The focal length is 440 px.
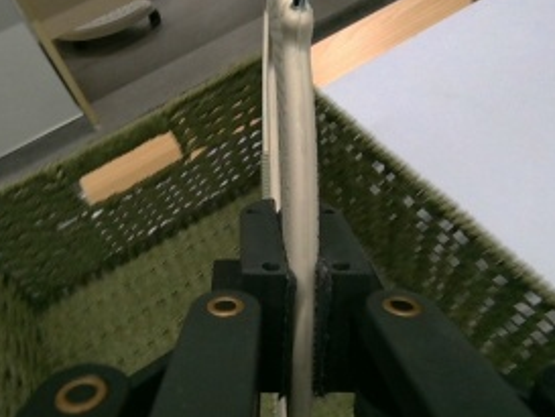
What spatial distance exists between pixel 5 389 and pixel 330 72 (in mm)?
443

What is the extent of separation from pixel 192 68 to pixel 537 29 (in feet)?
4.184

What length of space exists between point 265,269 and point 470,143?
0.374m

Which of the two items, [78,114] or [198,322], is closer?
[198,322]

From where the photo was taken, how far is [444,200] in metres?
0.230

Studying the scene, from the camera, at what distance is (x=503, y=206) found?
361 millimetres

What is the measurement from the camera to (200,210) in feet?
1.278

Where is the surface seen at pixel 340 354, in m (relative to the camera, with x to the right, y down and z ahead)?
(0.012, 0.027, 0.083)

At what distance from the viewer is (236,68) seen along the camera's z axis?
32.3cm

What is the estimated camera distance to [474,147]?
401 mm

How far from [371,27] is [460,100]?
185 millimetres

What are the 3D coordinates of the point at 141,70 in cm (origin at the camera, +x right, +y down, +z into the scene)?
(-51.2, -51.9, 161.9)

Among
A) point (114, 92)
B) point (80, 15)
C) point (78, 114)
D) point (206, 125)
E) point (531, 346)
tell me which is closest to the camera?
point (531, 346)

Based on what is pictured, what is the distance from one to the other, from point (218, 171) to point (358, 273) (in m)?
0.307

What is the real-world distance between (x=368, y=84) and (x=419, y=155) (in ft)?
0.366

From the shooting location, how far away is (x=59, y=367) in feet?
1.050

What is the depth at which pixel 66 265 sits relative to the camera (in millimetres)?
342

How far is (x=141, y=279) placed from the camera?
356mm

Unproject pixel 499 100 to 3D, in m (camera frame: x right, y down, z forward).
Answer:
(0.207, -0.101, 0.432)

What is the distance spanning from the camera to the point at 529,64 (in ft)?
1.500

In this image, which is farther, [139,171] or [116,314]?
[139,171]

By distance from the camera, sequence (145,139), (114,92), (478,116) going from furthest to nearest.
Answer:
(114,92)
(478,116)
(145,139)
